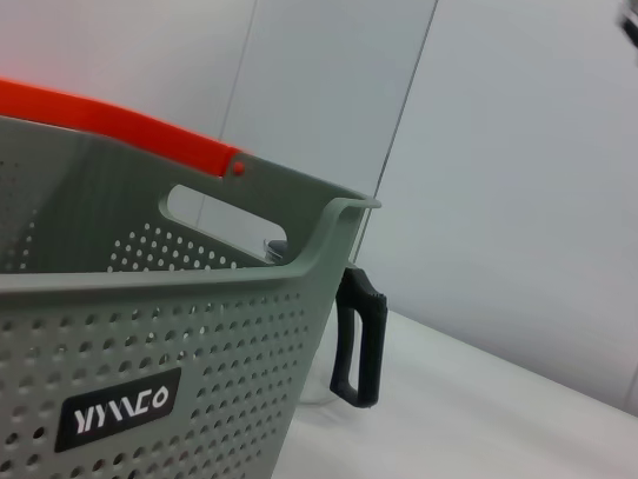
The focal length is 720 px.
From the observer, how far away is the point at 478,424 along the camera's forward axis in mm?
670

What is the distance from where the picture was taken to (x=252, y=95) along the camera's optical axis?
2.261 feet

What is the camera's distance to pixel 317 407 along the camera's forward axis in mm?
596

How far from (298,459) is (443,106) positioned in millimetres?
591

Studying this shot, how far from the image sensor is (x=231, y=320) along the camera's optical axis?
1.044ft

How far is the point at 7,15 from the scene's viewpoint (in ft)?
1.511

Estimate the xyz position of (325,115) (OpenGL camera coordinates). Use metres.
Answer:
(0.007, 0.140, -0.810)

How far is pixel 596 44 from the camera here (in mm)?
872

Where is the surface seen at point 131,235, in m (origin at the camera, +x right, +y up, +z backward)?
(-0.136, 0.003, -0.519)

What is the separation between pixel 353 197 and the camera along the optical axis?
417 mm

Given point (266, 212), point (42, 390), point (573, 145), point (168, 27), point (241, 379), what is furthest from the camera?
point (573, 145)

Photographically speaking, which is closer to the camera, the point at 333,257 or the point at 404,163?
the point at 333,257

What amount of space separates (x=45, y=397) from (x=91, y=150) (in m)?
0.302

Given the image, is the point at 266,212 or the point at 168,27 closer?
the point at 266,212

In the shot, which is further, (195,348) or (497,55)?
(497,55)

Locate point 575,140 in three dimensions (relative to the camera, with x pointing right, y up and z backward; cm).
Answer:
(31.5, 12.2, -89.0)

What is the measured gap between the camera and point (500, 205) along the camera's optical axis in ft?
3.063

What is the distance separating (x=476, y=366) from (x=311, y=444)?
0.370m

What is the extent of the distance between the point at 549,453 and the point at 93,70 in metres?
0.505

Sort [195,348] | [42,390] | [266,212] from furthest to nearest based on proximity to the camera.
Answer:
[266,212]
[195,348]
[42,390]

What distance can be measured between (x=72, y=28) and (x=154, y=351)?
31.2 centimetres

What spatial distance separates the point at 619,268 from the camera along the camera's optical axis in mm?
879

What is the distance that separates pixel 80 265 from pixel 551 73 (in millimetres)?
635
